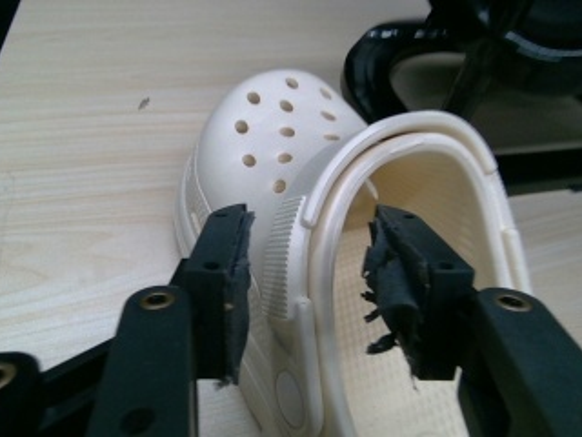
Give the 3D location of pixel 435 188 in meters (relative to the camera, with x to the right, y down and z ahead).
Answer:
(0.056, -0.012, 0.155)

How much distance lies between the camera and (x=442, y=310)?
7.6cm

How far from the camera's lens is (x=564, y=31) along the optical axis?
0.579ft

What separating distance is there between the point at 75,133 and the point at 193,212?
0.449 ft

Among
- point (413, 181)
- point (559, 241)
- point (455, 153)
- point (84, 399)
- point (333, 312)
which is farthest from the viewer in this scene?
point (559, 241)

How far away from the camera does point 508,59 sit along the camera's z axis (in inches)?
7.06

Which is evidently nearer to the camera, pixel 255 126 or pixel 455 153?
pixel 455 153

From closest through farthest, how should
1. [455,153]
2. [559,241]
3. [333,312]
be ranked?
[333,312] < [455,153] < [559,241]

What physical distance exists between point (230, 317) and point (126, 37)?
0.361m

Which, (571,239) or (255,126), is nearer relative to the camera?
(255,126)

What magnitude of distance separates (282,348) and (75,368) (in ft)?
0.206

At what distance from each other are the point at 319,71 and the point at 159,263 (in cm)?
23.5

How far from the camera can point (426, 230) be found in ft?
0.306

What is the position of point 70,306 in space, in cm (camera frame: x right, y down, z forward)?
(-10.5, 4.2, 18.3)

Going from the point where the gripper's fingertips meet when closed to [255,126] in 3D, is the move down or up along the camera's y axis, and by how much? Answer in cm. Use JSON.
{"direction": "up", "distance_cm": 5.0}

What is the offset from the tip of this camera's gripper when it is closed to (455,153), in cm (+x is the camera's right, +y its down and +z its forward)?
(4.9, -2.9, 2.0)

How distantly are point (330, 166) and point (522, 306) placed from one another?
0.061m

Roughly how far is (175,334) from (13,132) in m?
0.267

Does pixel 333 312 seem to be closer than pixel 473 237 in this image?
Yes

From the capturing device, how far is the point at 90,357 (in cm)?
6.5

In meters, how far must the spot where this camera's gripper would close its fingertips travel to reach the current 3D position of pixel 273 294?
0.018

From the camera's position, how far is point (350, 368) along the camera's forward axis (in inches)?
7.10

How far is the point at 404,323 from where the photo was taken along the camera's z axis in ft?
0.272

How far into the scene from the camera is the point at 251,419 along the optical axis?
16.1 centimetres

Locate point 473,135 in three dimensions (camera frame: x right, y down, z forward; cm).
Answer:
(6.2, -2.8, 13.5)

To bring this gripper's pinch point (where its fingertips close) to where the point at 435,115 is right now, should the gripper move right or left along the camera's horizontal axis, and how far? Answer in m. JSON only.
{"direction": "right", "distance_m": 0.041}

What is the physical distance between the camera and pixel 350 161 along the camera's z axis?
0.393 feet
